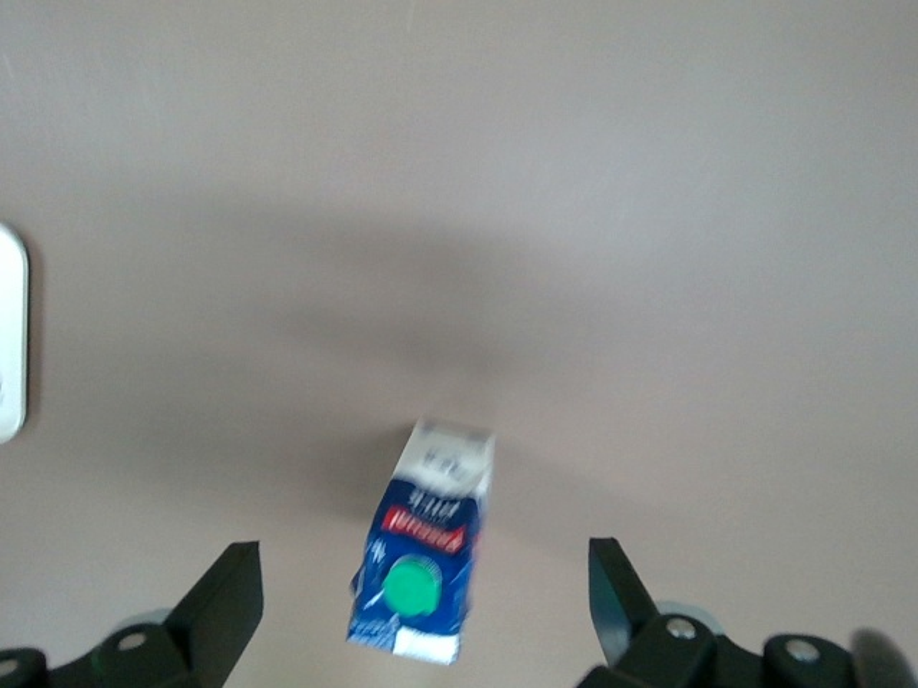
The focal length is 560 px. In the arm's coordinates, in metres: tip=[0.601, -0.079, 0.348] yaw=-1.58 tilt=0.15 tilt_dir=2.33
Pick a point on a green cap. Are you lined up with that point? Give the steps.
Green cap: pixel (412, 586)
Spot straight below the gripper: (487, 329)
Offset right in the picture ≈ -0.040 m
Offset up in the picture ≈ -0.139 m
Picture right, in the arm's axes = (cos(yaw), sin(yaw)) = (cos(-1.58), sin(-1.58)) = (-0.009, -1.000)
Picture up, in the arm's axes = (-sin(yaw), cos(yaw)) = (1.000, -0.009)
Move = offset right × picture right + offset up × picture up = -0.040 × (-0.009, -1.000) + (-0.139) × (1.000, -0.009) = (-0.139, 0.041) m
Target = tip + move = (0.601, -0.079) + (-0.139, 0.041) = (0.462, -0.038) m
Distance to move = √((-0.139)² + 0.041²) = 0.145 m
Lined up (within 0.02 m)? 0.145 ≥ 0.02, so no
